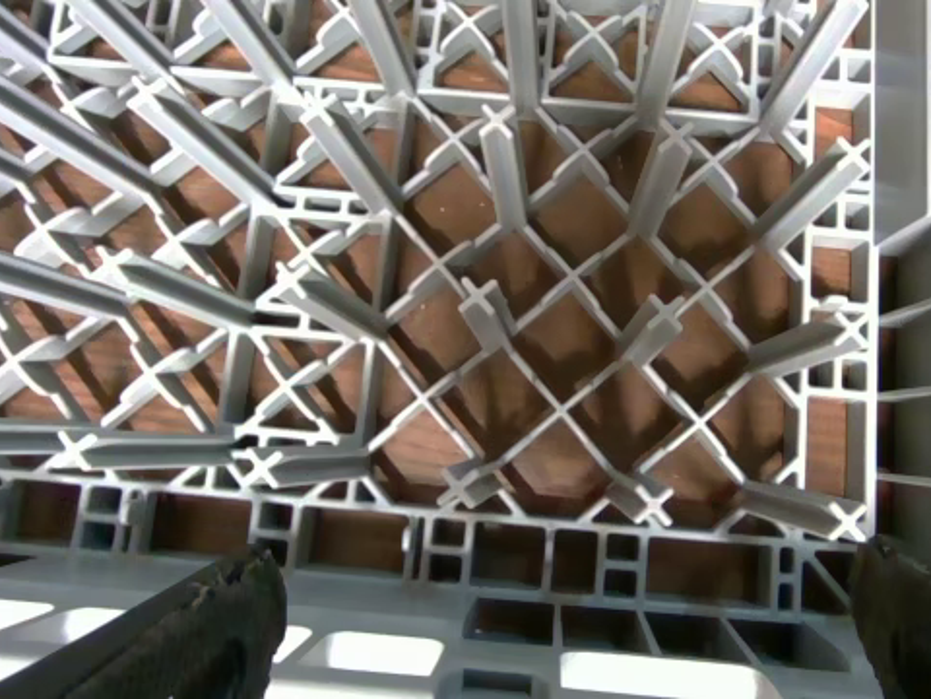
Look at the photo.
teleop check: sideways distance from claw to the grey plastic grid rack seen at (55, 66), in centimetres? left 22
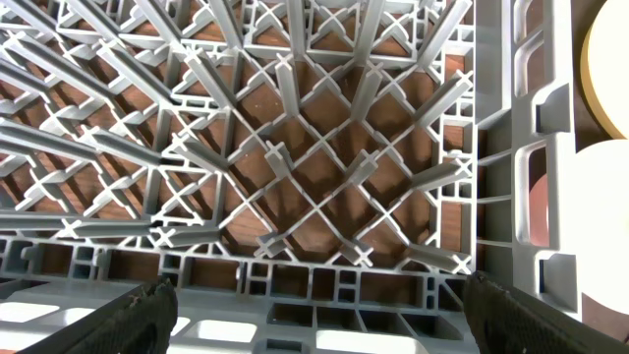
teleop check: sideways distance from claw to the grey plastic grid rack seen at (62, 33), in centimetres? left 22
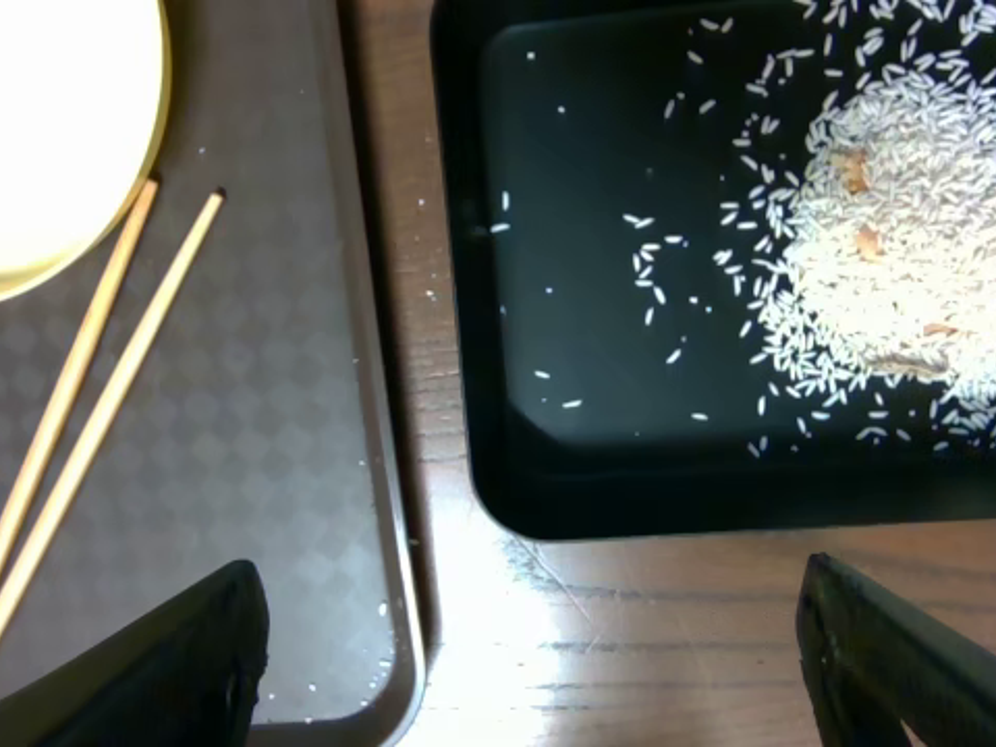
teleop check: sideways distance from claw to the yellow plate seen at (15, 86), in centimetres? left 19
